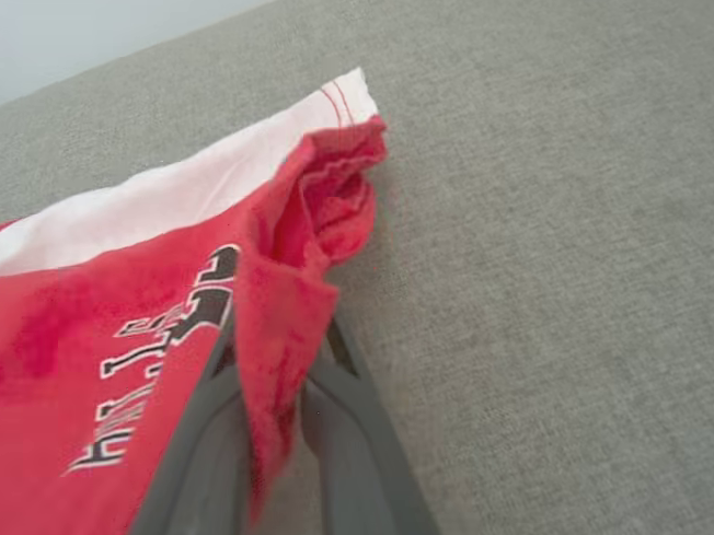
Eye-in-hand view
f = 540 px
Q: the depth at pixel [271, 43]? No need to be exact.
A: 28 centimeters
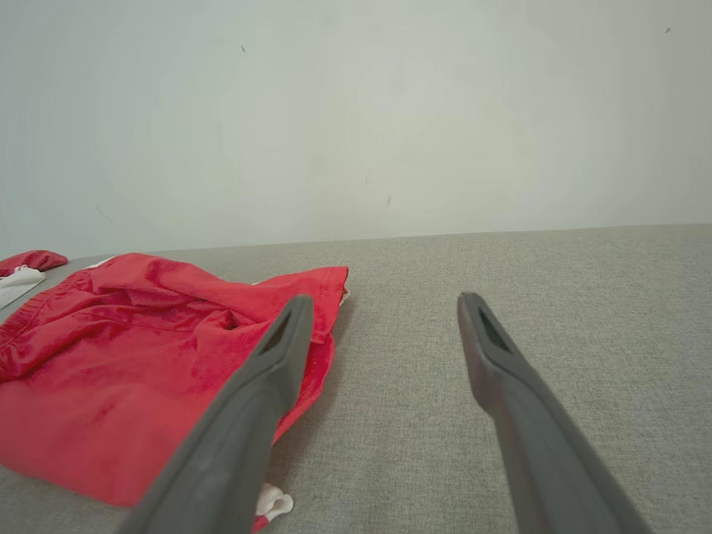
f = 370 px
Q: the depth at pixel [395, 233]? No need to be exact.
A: 63 centimeters
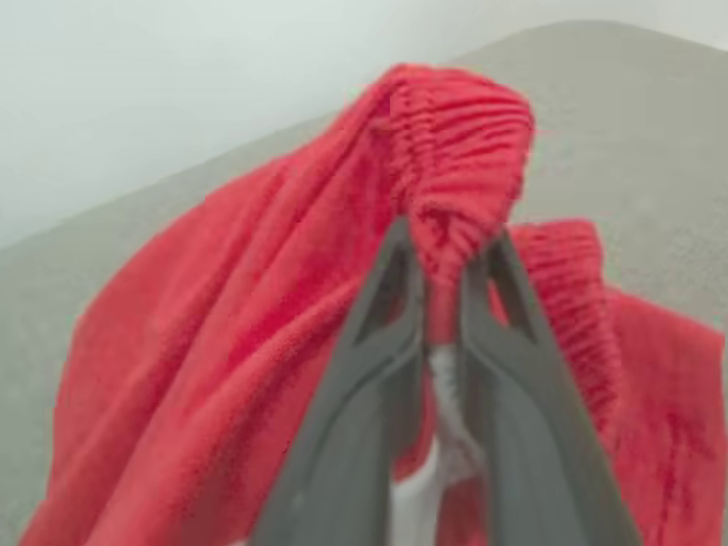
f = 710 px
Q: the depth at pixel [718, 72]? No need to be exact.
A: 47 centimeters
